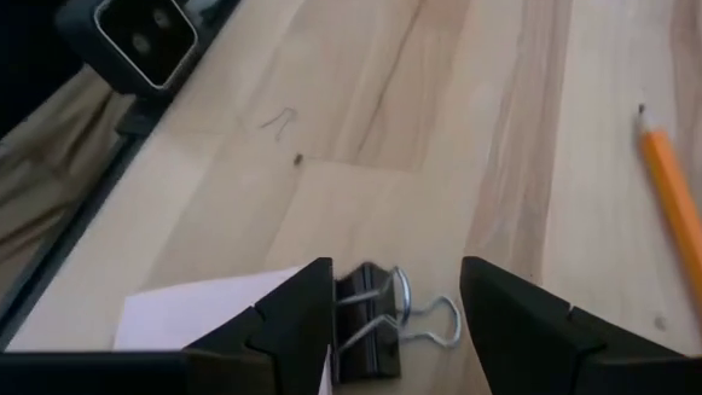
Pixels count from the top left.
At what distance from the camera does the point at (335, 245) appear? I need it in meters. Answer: about 0.140m
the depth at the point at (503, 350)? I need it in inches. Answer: about 3.1in
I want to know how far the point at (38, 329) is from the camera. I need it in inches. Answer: about 5.9in
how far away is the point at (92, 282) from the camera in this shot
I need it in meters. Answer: about 0.156m
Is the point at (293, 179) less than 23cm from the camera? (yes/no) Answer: yes
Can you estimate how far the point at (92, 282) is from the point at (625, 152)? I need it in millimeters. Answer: about 205mm
